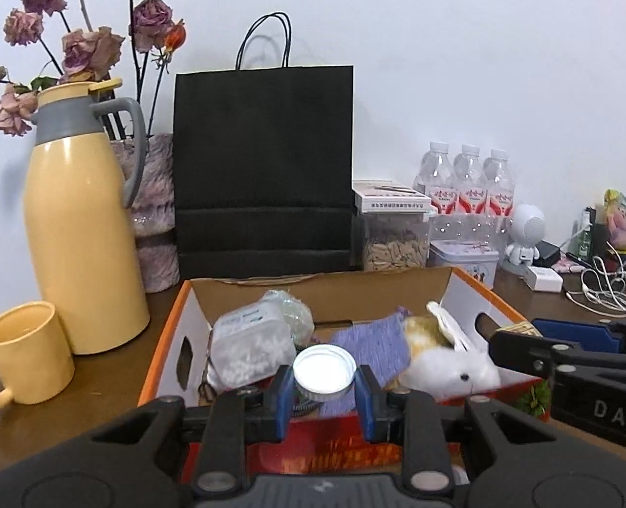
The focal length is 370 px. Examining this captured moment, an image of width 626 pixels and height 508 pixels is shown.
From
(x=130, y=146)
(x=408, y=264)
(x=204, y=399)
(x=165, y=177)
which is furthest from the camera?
(x=408, y=264)

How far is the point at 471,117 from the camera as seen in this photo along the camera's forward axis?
1.926ft

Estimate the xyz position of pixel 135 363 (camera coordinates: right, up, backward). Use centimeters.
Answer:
(-19.7, -11.6, -35.3)

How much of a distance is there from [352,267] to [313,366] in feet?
1.297

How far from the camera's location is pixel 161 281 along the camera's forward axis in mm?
529

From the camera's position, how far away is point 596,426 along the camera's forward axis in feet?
0.253

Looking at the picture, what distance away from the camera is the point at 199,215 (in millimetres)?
498

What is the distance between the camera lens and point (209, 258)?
51.5 centimetres

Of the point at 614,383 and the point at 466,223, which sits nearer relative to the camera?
the point at 614,383

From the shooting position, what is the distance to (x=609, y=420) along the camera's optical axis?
0.238ft

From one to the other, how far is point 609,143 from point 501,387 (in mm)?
780

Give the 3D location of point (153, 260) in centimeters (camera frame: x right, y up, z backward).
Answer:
(-24.2, -0.5, -51.4)

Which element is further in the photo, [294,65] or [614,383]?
[294,65]

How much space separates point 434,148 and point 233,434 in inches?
23.01

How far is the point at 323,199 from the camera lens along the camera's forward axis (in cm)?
49.8

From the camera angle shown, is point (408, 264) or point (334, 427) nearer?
point (334, 427)

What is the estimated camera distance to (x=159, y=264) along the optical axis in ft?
1.708

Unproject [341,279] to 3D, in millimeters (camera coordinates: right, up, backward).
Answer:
(33, -29, -417)

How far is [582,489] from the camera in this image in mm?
42

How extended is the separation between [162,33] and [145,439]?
44.8 centimetres

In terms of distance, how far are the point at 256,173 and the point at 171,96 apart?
0.230 metres

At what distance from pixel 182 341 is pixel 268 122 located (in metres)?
0.309

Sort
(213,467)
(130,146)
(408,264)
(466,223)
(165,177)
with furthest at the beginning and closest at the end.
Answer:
(466,223) → (408,264) → (165,177) → (130,146) → (213,467)
